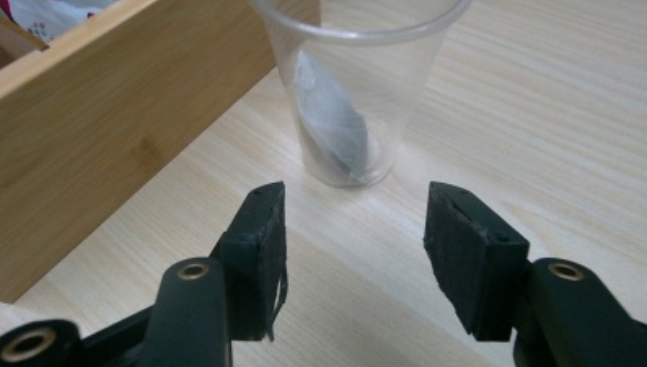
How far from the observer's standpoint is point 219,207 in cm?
17.4

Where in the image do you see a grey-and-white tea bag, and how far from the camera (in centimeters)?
[333,121], 13.4 centimeters

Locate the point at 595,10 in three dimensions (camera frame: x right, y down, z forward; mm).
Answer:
(195, -124, 252)

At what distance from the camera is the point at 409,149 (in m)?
0.190

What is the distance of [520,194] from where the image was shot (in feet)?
0.570

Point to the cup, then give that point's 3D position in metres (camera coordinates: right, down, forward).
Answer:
[357, 80], at (0.011, -0.033, 0.112)

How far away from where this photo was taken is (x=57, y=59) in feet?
0.397

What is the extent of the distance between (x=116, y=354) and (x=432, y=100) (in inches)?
7.66

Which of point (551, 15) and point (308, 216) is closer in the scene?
point (308, 216)

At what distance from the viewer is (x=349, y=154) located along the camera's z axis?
0.151 metres

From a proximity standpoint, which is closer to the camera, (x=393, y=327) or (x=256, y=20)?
(x=393, y=327)

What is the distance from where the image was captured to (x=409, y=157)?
18.7 centimetres

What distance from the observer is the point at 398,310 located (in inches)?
5.76

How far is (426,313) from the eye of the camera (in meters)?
0.146

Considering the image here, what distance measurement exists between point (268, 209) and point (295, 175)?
100 mm

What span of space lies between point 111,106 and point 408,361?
157mm

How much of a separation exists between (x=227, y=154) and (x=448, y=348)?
0.458 ft

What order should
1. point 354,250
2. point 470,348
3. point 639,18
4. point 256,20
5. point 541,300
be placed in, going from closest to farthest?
point 541,300
point 470,348
point 354,250
point 256,20
point 639,18

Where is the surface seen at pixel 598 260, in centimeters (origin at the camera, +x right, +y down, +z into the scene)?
(12.2, 3.4, 15.5)
